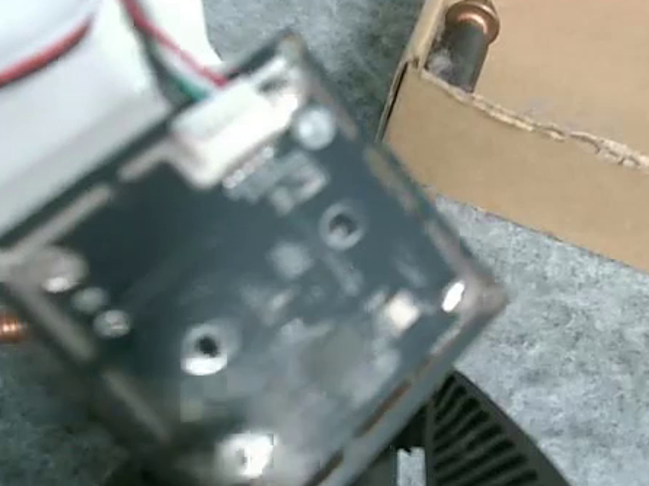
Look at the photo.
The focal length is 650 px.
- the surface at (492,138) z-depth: 17.7 cm.
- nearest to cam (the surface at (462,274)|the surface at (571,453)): The surface at (462,274).
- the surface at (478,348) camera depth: 18.5 cm.
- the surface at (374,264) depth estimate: 7.9 cm.
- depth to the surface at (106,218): 7.4 cm.
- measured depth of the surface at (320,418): 7.6 cm.
